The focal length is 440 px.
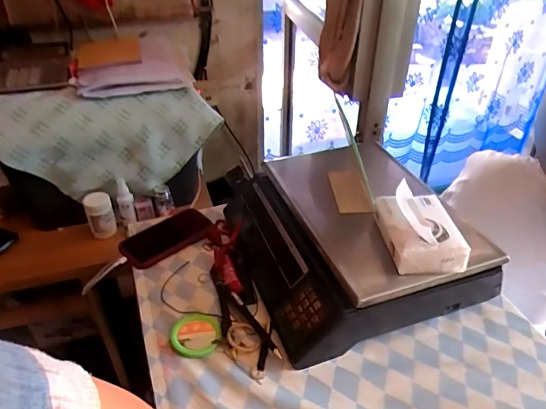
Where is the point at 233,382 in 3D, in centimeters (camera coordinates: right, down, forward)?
(-5.0, 22.4, 55.2)

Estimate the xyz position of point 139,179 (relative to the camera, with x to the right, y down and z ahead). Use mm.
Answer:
(-299, -55, 984)

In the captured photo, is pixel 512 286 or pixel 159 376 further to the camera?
pixel 512 286

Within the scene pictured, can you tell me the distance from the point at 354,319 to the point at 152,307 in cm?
30.4

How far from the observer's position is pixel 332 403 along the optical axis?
1.733ft

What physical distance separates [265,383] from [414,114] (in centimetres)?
178.5

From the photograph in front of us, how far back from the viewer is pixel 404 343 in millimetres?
600

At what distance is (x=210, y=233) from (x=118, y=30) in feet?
3.223

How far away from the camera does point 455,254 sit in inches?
21.67

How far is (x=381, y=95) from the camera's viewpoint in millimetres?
912

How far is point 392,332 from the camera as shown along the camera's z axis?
0.608 meters

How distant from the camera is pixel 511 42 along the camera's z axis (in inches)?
74.73

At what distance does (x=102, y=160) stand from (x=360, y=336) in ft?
2.225

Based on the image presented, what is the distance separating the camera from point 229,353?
1.907ft

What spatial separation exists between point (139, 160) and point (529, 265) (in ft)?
2.674

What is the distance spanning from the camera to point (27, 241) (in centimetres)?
97.9

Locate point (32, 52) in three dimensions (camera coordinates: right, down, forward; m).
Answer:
(-0.649, -0.411, 1.187)

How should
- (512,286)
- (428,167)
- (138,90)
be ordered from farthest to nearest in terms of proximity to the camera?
(428,167)
(138,90)
(512,286)

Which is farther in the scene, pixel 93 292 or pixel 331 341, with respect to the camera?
pixel 93 292

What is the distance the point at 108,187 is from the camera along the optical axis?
3.239 ft

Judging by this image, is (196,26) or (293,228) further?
(196,26)

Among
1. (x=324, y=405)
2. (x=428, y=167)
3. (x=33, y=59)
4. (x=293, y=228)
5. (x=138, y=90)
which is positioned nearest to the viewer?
(x=324, y=405)

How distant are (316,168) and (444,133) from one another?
1616 mm
